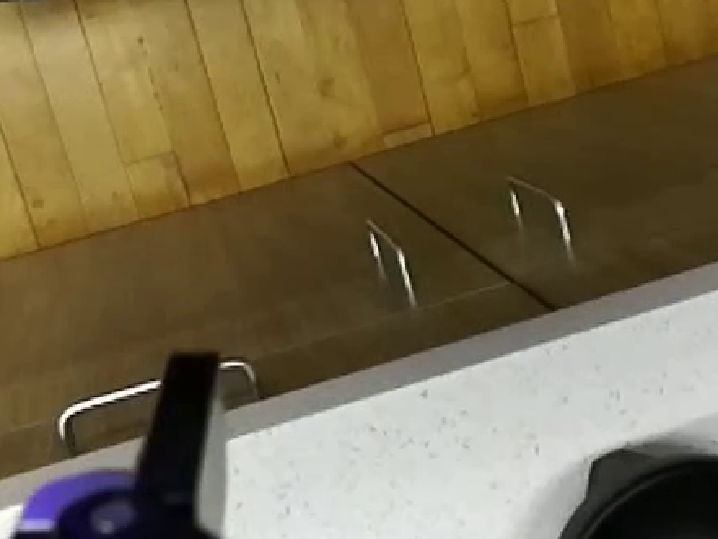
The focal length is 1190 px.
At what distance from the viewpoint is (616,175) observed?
35.04 inches

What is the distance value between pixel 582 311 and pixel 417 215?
0.422m

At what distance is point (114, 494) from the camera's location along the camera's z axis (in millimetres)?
118

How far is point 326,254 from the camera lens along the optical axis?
0.894 meters

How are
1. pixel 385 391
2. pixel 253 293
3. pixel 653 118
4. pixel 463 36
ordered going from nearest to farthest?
1. pixel 385 391
2. pixel 253 293
3. pixel 653 118
4. pixel 463 36

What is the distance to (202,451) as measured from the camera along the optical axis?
132mm

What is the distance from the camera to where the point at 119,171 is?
1.294 meters

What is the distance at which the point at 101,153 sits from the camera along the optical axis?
1287mm

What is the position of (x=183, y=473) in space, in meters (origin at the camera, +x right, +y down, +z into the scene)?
(-0.019, 0.022, 0.126)

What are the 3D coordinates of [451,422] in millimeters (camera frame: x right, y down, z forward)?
(40, 66, 514)

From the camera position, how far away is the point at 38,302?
1004 mm

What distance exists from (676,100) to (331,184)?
0.342 metres

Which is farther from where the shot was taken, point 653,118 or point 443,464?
point 653,118

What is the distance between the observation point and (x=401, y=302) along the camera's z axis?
2.356 feet

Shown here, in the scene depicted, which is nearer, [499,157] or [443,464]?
[443,464]

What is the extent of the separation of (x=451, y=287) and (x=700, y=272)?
8.02 inches

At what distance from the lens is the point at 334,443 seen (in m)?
0.506

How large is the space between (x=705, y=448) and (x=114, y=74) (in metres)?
0.890

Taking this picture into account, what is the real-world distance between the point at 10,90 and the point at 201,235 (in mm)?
306

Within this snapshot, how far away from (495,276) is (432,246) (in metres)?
0.117

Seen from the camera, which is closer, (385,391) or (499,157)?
(385,391)

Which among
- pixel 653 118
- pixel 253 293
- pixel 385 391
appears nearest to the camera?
pixel 385 391

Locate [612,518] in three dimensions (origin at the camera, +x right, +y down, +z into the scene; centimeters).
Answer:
(10.7, 10.5, 50.8)
